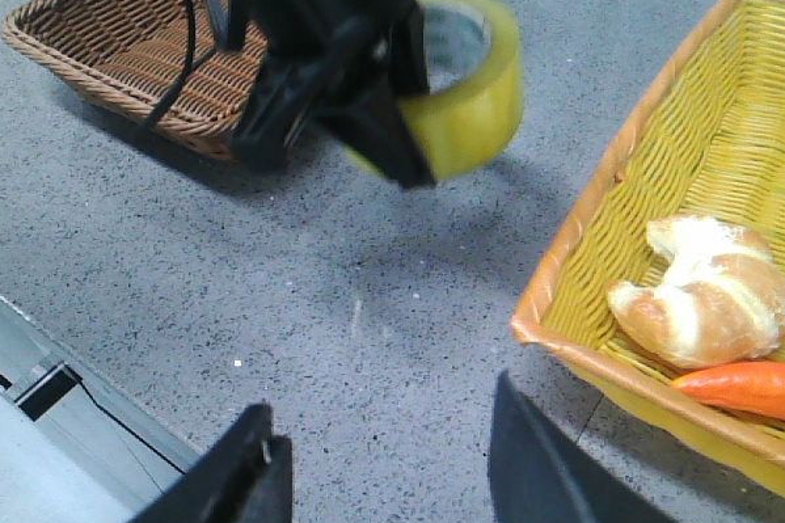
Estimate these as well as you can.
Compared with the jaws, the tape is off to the right.
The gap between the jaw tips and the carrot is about 10 inches.
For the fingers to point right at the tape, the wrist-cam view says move up.
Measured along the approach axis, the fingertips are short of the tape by 9 inches.
